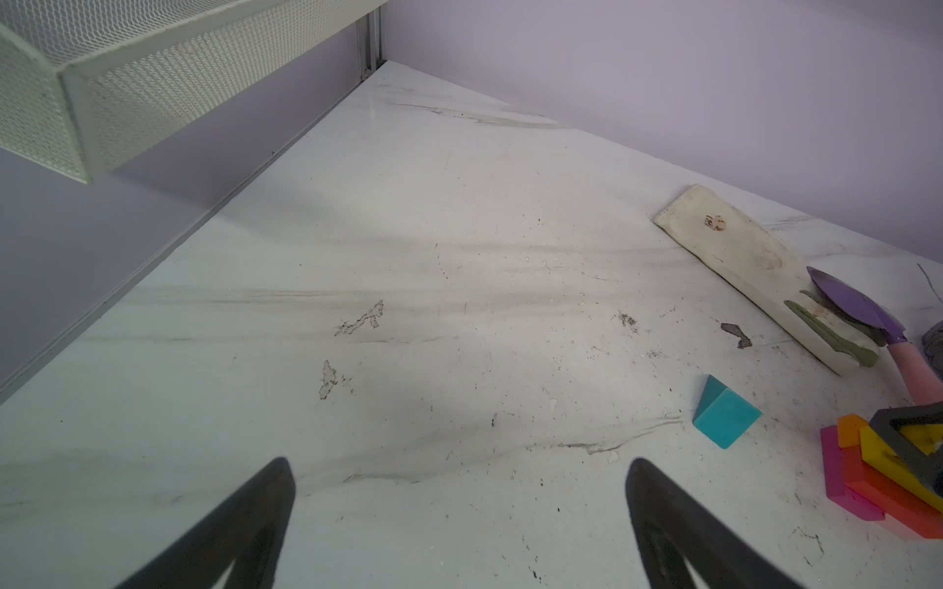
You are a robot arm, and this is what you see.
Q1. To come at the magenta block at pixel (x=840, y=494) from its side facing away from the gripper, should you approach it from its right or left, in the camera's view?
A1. right

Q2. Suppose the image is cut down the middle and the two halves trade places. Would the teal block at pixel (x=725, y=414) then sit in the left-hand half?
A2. yes

